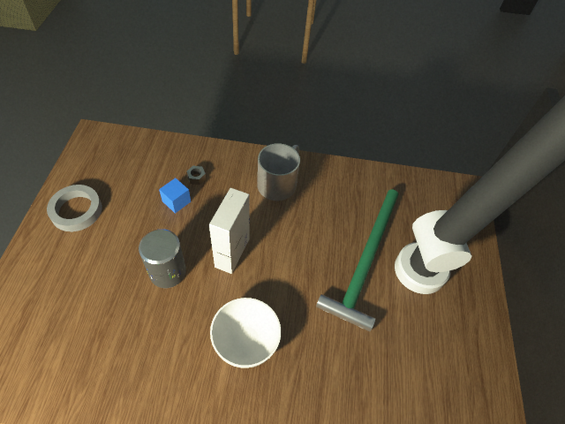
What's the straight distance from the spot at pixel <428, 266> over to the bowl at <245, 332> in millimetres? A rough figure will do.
Just about 355 millimeters.
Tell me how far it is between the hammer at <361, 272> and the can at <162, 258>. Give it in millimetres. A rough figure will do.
Approximately 388 millimeters.
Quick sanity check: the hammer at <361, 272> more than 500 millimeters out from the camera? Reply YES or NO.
YES.
